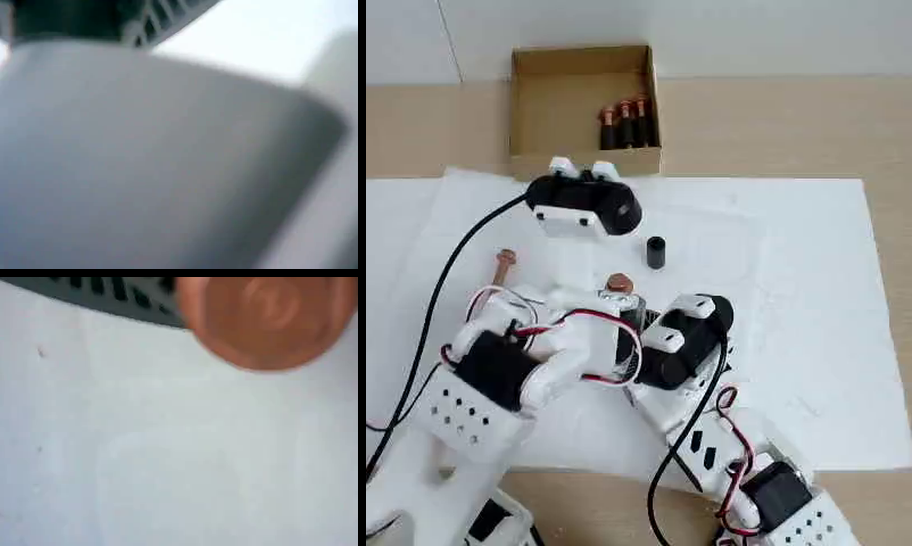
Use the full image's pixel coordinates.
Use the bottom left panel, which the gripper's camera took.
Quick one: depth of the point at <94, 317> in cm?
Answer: 23.1 centimetres
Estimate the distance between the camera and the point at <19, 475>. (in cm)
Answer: 21.7 centimetres
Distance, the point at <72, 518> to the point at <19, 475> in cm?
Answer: 4.1 centimetres
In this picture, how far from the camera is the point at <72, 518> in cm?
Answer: 22.1 centimetres
